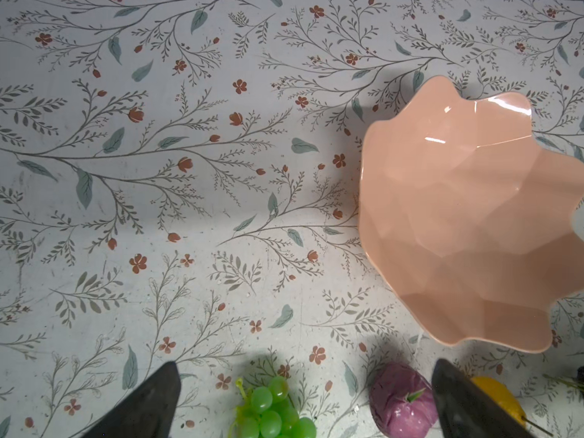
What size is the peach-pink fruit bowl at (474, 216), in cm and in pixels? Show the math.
Physical size ≈ 23.2 cm
Edge pixels: (398, 114), (551, 306)
Size in pixels = √((551 − 398)² + (306 − 114)²) = 246 px
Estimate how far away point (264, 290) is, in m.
0.266
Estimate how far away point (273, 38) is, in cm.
32.1
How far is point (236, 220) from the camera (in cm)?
27.5
